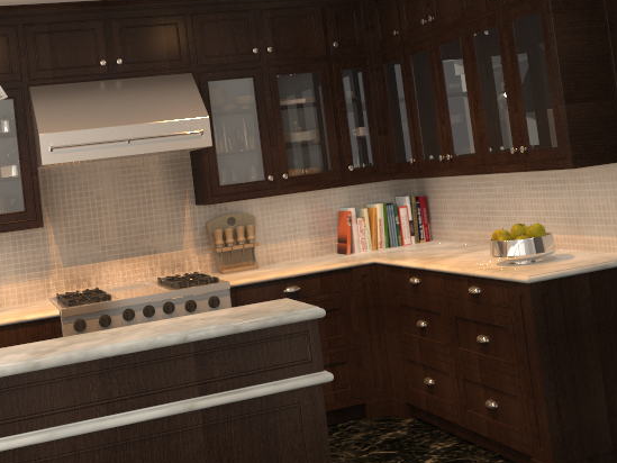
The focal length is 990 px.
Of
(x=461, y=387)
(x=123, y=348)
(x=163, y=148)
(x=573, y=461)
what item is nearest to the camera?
(x=123, y=348)

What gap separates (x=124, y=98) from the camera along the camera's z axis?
559cm

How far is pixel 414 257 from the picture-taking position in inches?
222

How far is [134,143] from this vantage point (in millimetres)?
5447

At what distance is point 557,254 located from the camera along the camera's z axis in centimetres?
495

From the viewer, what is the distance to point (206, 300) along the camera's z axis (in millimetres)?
5546

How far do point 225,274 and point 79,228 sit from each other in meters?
0.91

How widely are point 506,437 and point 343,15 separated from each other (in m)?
2.79

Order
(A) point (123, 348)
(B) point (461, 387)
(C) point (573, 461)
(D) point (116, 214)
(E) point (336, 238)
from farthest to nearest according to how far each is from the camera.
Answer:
(E) point (336, 238) → (D) point (116, 214) → (B) point (461, 387) → (C) point (573, 461) → (A) point (123, 348)

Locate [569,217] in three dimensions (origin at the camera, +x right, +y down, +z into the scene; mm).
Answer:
(1320, -72, 5028)

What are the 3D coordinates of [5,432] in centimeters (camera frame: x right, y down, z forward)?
(-78, 51, 266)

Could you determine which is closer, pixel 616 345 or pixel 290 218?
pixel 616 345

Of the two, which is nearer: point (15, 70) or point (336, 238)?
point (15, 70)

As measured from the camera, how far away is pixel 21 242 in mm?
5847

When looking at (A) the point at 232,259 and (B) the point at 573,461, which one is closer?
(B) the point at 573,461

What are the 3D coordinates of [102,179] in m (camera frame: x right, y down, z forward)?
(-1.23, -0.32, 5.99)

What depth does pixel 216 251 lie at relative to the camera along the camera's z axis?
6.09m

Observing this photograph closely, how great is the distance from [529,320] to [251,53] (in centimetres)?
252

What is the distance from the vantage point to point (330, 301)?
19.2 feet

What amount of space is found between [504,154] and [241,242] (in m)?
1.89

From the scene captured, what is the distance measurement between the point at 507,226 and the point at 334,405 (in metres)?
1.42

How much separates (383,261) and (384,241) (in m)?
0.64

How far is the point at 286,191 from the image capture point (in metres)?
6.06
